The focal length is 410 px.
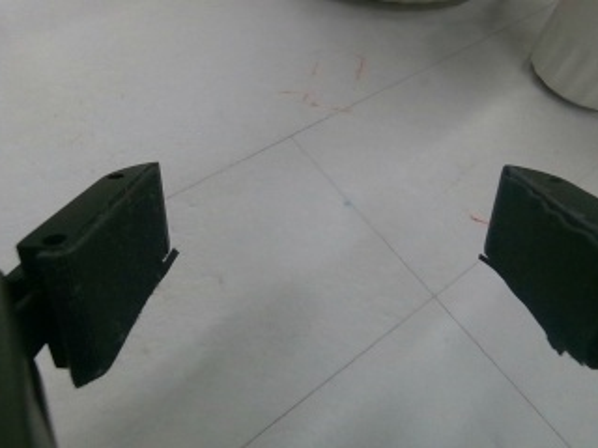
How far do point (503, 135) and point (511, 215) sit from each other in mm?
121

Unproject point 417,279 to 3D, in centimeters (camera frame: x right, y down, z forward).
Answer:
(4.4, 2.1, 15.2)

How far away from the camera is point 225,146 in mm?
179

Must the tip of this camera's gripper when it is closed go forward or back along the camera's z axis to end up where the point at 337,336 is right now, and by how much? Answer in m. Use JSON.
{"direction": "forward", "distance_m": 0.031}

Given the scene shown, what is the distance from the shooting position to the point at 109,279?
2.97 inches

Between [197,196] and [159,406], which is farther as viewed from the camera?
[197,196]

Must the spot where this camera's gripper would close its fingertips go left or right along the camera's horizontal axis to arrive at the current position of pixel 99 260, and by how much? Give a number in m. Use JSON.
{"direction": "left", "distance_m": 0.041}

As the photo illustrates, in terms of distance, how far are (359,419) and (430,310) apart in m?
0.046

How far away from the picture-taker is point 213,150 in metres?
0.177

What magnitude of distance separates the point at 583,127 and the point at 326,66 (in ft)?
0.430

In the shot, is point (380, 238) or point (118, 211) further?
point (380, 238)

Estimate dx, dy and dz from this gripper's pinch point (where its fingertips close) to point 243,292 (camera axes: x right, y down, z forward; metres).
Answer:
(-0.025, 0.029, 0.038)

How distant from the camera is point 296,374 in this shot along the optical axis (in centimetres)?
13.2

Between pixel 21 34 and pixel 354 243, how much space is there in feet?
0.662

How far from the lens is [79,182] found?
0.542ft

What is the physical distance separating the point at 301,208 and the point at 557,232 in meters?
0.101

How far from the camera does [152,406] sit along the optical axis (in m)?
0.124

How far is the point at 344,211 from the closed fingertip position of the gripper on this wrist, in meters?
0.059

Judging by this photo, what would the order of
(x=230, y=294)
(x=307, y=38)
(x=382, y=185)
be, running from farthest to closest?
(x=307, y=38)
(x=382, y=185)
(x=230, y=294)

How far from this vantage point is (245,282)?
0.147 m

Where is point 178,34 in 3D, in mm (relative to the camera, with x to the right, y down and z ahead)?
(-64, -101, 216)

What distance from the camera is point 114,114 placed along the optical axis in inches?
7.26

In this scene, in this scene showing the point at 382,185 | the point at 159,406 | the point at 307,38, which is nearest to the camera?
the point at 159,406

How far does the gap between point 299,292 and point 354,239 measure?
1.21 inches

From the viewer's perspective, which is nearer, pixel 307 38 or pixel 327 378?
pixel 327 378

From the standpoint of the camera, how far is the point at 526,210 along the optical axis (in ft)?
0.279

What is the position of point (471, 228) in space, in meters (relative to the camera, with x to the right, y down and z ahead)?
(0.070, 0.002, 0.164)
